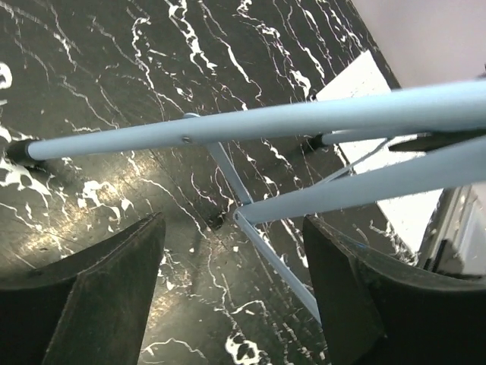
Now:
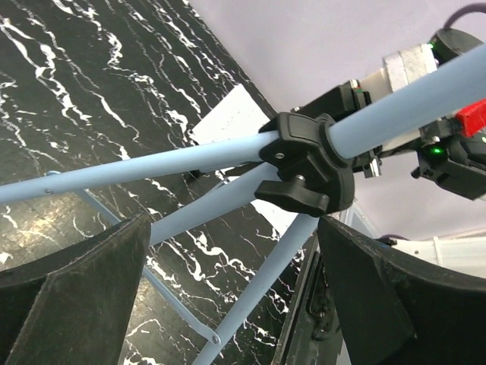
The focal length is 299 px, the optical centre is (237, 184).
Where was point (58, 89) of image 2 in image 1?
[188, 31]
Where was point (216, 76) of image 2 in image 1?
[343, 38]
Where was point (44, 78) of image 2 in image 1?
[176, 18]
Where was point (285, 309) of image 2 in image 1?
hidden
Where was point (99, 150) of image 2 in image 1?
[221, 103]
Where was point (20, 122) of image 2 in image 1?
[151, 62]
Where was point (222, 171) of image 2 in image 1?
[342, 147]
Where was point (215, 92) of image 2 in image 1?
[341, 56]
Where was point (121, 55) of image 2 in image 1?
[250, 2]
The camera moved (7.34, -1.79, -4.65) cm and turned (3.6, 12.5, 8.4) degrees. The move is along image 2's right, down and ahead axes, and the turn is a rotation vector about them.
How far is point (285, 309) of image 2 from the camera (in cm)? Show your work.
In image 1: hidden, so can't triangulate
Depth ~ 49.7 cm
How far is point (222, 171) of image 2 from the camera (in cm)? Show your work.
In image 1: (342, 147)
Lens distortion: small
Corrected for the turn = (342, 147) rotated by (-3.6, -12.5, -8.4) degrees = (268, 158)
Disparity in x = 268 - 222 = 46 px
Pixels from centre = 268 - 237 = 31 px
Depth = (focal length * move right - pixels from centre * move ahead) / disparity = (299 * 7.34 - 31 * (-4.65)) / 46 = (2194.66 - (-144.15)) / 46 = 2338.81 / 46 = 50.8 cm
